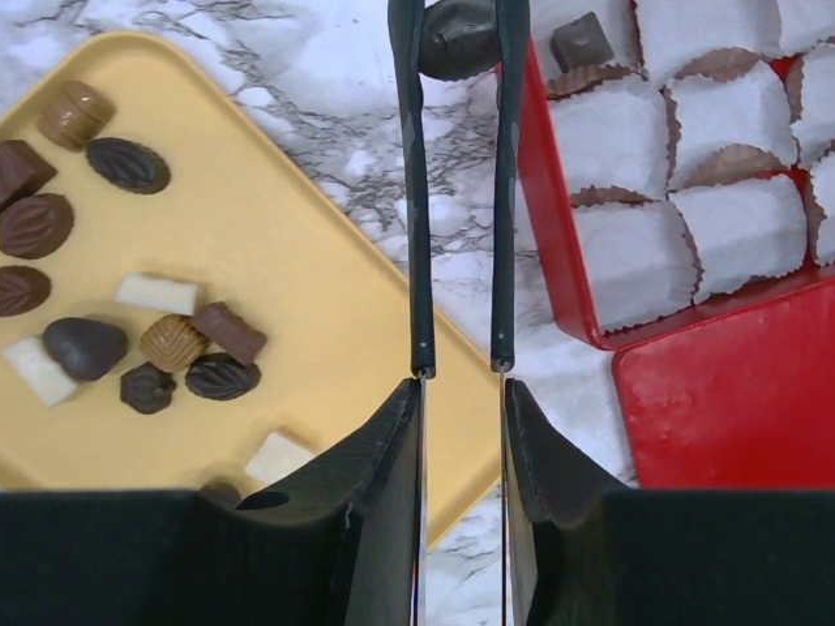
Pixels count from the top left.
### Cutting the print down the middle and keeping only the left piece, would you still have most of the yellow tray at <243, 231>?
yes

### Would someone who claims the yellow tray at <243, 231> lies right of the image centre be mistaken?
yes

